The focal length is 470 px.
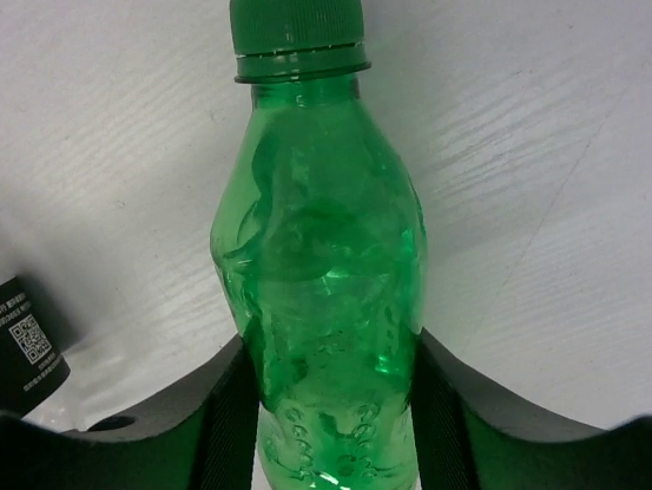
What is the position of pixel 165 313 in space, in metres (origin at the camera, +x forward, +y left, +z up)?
(0.186, 0.064, -0.027)

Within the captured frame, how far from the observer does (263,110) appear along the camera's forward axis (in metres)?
0.105

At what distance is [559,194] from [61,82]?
16.1 cm

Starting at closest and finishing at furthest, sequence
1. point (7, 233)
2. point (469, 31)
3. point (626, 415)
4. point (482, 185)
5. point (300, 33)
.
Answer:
1. point (300, 33)
2. point (469, 31)
3. point (482, 185)
4. point (7, 233)
5. point (626, 415)

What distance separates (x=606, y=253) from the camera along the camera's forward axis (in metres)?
0.158

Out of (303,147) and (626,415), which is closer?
(303,147)

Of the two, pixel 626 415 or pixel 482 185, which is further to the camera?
pixel 626 415

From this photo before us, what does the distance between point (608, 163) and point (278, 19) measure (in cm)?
11.2

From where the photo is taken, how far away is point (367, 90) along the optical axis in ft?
0.458

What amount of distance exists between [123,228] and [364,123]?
0.346ft

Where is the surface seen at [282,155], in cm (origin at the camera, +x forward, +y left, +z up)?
(10.2, 0.9, 1.9)

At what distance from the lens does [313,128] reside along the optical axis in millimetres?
101

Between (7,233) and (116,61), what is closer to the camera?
(116,61)

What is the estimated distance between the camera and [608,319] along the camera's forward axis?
172mm

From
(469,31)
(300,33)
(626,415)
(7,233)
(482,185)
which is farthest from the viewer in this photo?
(626,415)

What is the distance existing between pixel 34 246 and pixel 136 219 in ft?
0.142

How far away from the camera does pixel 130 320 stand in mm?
189

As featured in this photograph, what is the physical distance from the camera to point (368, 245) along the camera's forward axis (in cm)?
10.3

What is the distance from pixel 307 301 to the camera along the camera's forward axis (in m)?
0.105

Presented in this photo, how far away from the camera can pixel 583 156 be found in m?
0.144

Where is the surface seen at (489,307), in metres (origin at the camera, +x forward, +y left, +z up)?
(0.173, -0.062, -0.024)

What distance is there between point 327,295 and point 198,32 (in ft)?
0.284

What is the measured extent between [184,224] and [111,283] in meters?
0.042
